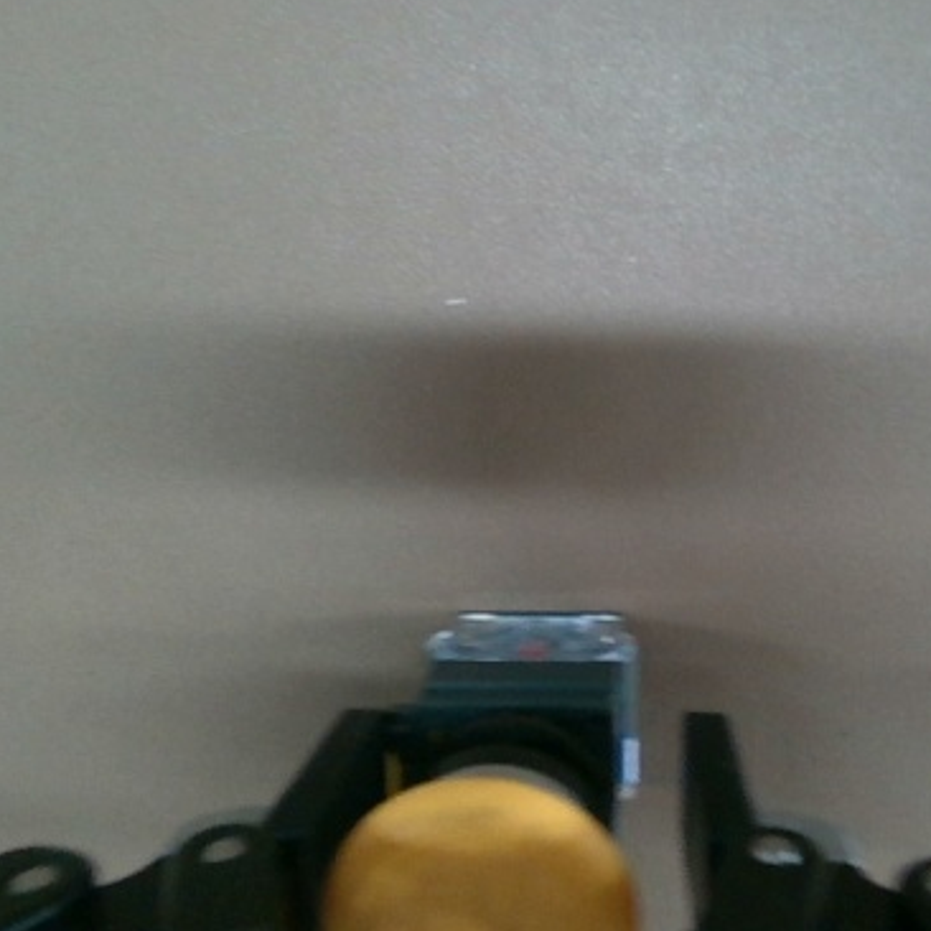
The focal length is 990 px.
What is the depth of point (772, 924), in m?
0.101
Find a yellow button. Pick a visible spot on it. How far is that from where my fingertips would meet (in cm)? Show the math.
Where the fingertips would meet: pixel (541, 769), depth ~ 16.4 cm
Yellow button: pixel (482, 909), depth ~ 11.3 cm
Forward = object depth - fingertip depth = 11.3 - 16.4 = -5.1 cm
Right of the fingertips ~ -0.4 cm
Down from the fingertips ~ -0.2 cm
Straight-line distance = sqrt(forward**2 + right**2 + down**2) = sqrt((-5.1)**2 + (-0.4)**2 + (-0.2)**2) = 5.1 cm
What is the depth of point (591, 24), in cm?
17.5
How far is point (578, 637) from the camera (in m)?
0.181
